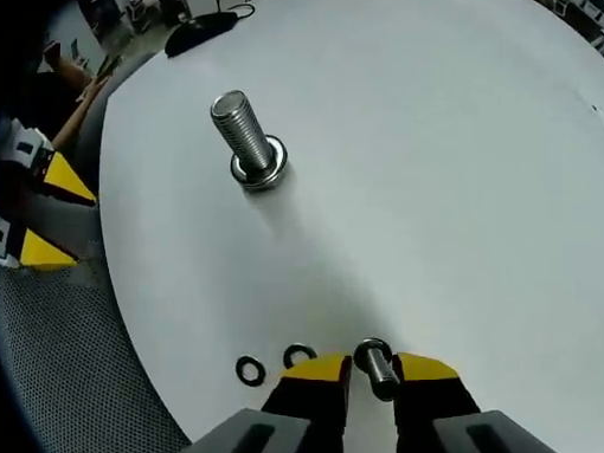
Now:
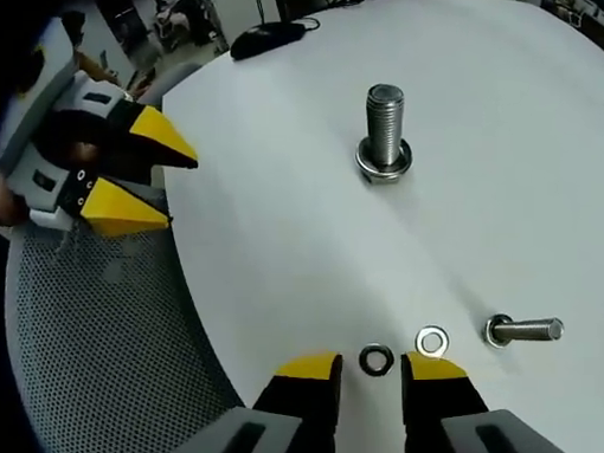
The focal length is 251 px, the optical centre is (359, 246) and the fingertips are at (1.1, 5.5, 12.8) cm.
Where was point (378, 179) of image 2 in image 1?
[250, 187]
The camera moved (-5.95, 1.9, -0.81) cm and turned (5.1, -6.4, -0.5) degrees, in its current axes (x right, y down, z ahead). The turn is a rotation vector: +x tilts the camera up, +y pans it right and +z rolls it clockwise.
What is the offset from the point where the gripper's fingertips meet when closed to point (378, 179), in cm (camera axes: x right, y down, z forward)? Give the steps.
Match in image 1: (250, 187)
Lens distortion: too large to triangulate
Depth: about 16.1 cm
Right of the camera = (x - centre x) * depth / focal length = (378 - 359) * 16.1 / 251 = 1.2 cm
Down from the camera = (y - centre y) * depth / focal length = (179 - 246) * 16.1 / 251 = -4.3 cm
Offset = (right, down, depth) - fingertips = (1.2, -4.3, 16.1) - (1.1, 5.5, 12.8) = (0.1, -9.8, 3.3) cm
Between the fingers? no
